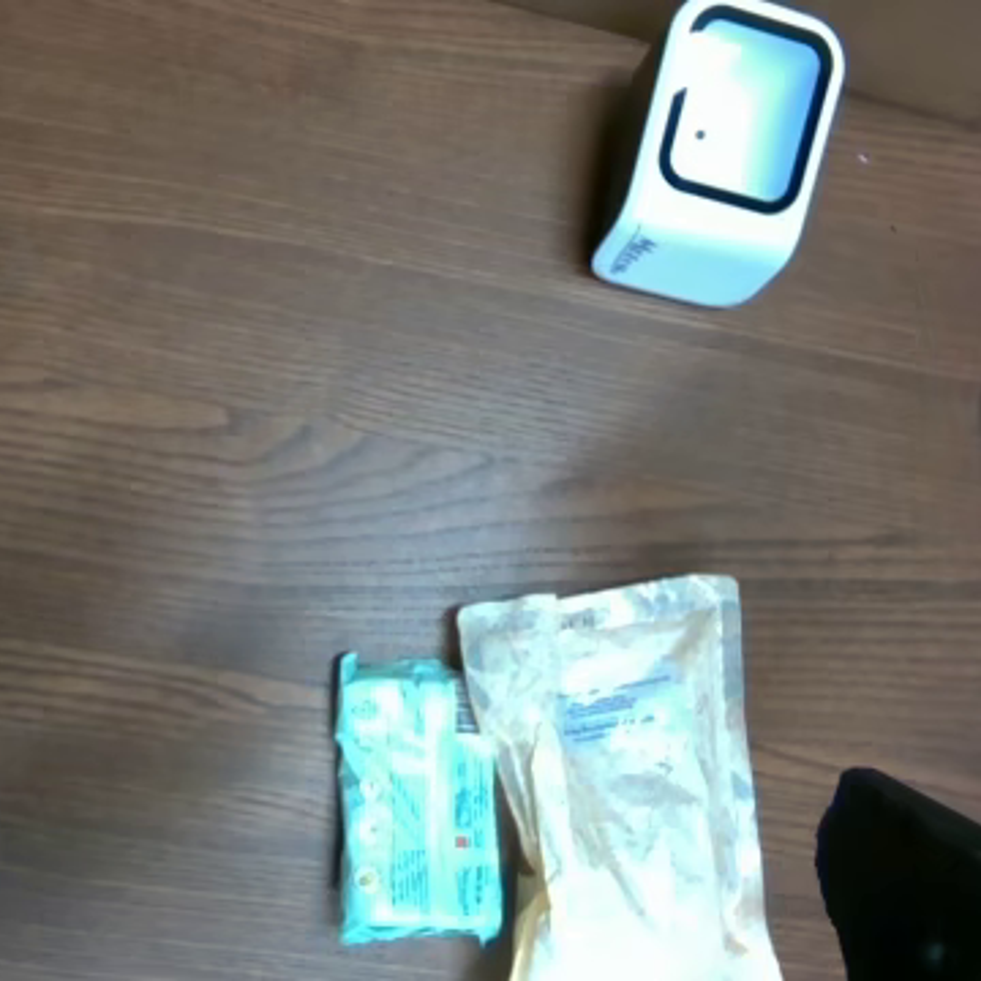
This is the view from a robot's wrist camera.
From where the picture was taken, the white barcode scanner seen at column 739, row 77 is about 41.3 cm away.
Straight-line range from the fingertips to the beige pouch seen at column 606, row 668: 34.6 cm.
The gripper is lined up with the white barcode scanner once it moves 16.1 cm to the right and 6.6 cm up.
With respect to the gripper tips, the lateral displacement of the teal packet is 0.7 cm to the right.
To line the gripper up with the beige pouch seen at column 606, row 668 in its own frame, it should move 10.0 cm to the right and 18.9 cm down.
